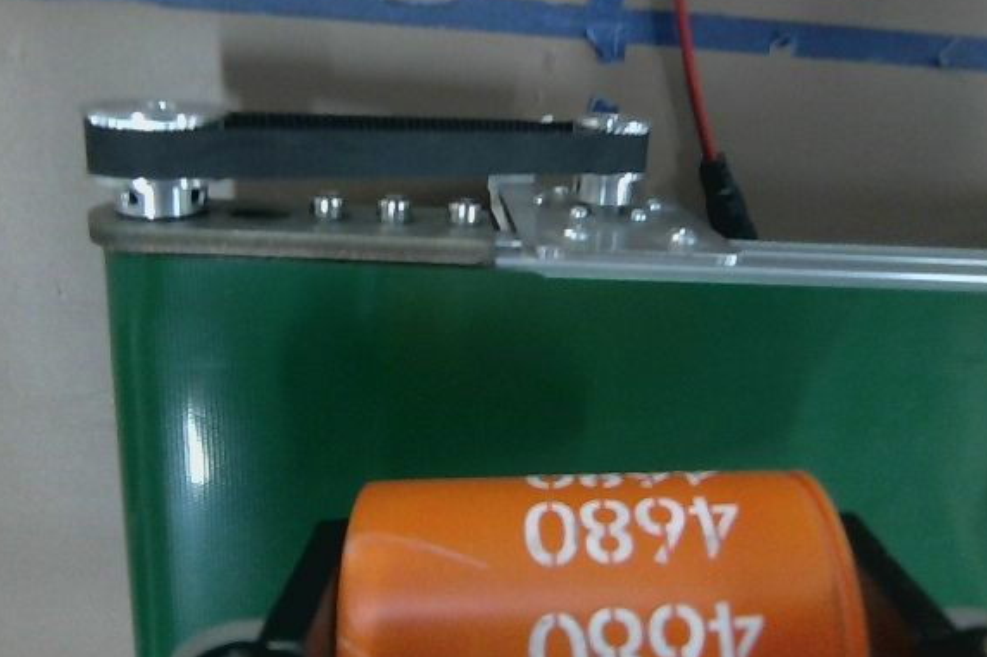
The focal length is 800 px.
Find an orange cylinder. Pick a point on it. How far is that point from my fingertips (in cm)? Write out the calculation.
Where the fingertips would meet: pixel (581, 539), depth: about 16.0 cm
Orange cylinder: pixel (680, 568), depth: about 11.7 cm
Forward = object depth - fingertip depth = 11.7 - 16.0 = -4.3 cm
Right of the fingertips: about 1.1 cm
Down from the fingertips: about -1.1 cm
Distance = sqrt(forward^2 + right^2 + down^2) = sqrt((-4.3)^2 + 1.1^2 + (-1.1)^2) = 4.6 cm
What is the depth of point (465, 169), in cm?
17.7
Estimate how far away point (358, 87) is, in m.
0.222
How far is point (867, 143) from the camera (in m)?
0.245
